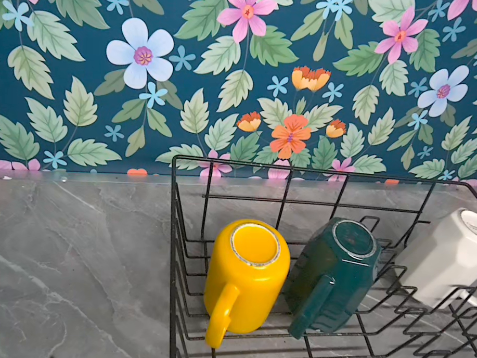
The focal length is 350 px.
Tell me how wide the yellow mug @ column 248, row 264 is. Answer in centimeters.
I'd estimate 7 centimeters.

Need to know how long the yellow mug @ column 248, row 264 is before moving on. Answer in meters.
Roughly 0.12 meters.

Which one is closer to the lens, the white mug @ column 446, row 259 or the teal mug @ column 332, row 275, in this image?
Should be the teal mug.

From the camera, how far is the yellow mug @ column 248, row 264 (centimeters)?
The camera is 33 centimeters from the yellow mug @ column 248, row 264.

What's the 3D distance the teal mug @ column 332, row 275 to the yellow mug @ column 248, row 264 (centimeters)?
It's about 9 centimeters.

